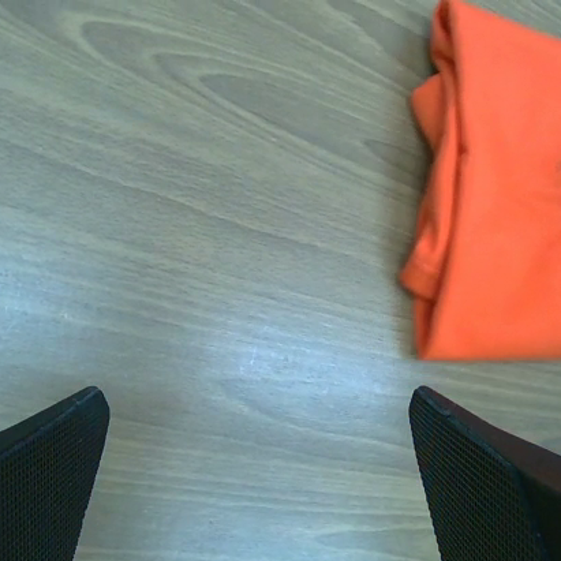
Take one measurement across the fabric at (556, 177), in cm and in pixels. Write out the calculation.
Real size ≈ 19.3 cm
Endpoints: (556, 38), (556, 358)
Apparent size = 358 - 38 = 320 px
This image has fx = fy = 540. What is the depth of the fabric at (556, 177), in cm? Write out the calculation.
Depth = focal length · real size / apparent size = 540 · 19.3 / 320 = 32.6 cm
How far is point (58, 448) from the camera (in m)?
0.118
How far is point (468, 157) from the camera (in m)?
0.282
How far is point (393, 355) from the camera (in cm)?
29.5
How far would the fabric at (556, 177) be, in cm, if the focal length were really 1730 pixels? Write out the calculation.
Depth = focal length · real size / apparent size = 1730 · 19.3 / 320 = 104.3 cm
